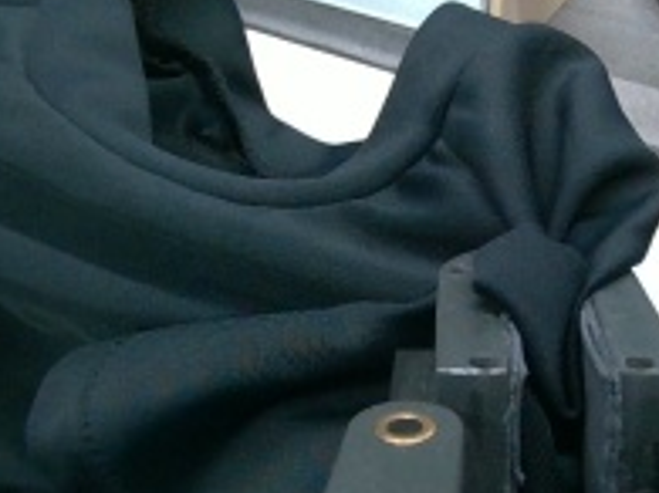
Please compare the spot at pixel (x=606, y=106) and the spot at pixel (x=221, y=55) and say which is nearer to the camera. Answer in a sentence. The nearer one is the spot at pixel (x=606, y=106).
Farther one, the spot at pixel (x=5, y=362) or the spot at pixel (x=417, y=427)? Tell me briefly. The spot at pixel (x=5, y=362).
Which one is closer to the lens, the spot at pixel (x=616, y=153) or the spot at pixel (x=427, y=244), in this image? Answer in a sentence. The spot at pixel (x=616, y=153) is nearer the lens.
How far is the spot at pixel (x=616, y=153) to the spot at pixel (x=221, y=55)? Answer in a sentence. I'd say 0.123 meters.
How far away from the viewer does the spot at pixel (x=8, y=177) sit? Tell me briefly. Depth: 0.148 meters.
